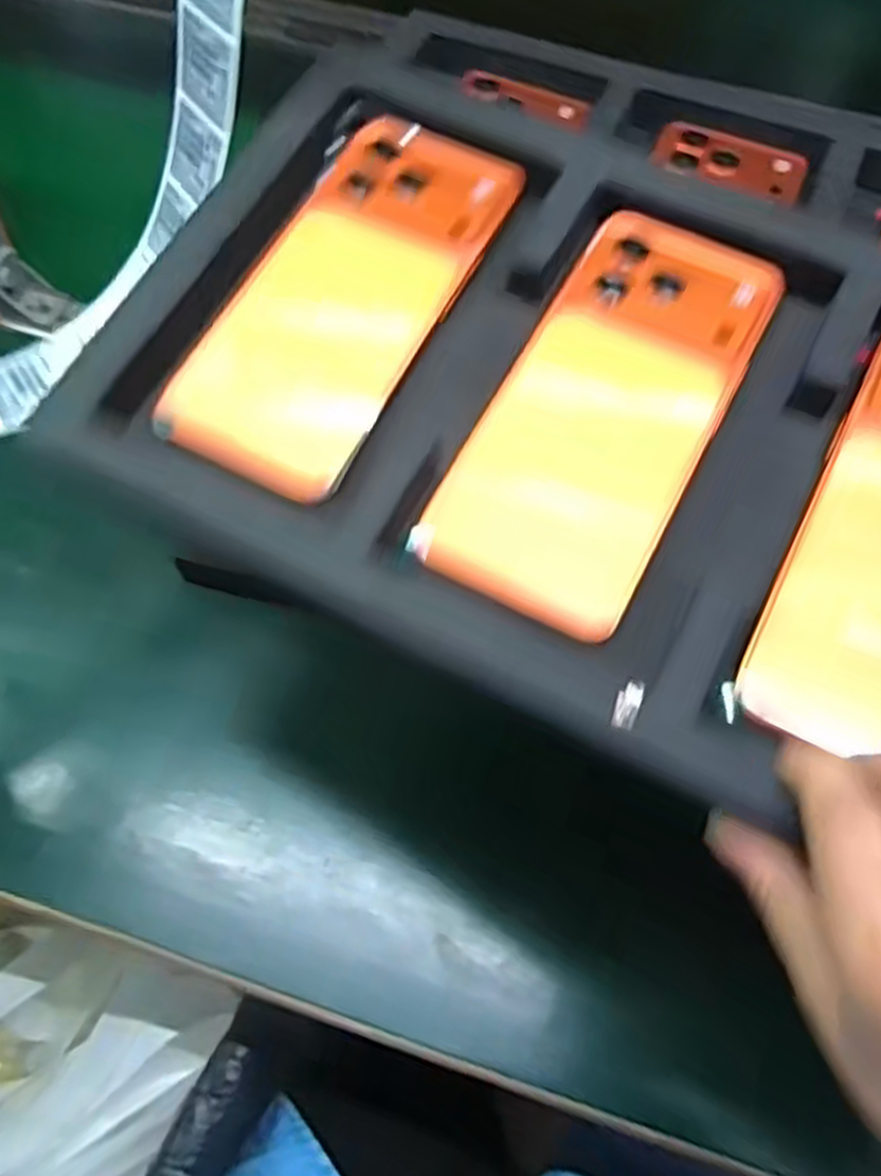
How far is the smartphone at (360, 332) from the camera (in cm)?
33.1
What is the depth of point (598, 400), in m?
0.302
